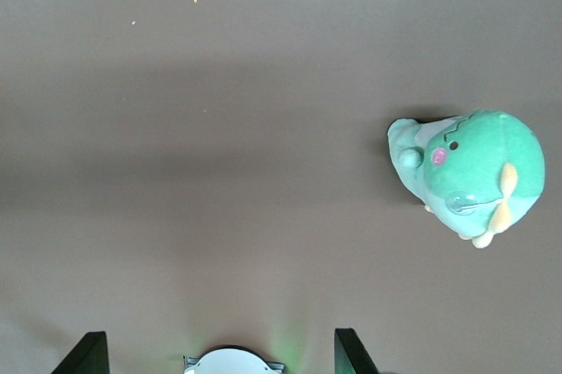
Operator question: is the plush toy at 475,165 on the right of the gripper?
yep
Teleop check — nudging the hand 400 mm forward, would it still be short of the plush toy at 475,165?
nope
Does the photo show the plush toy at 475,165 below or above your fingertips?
above
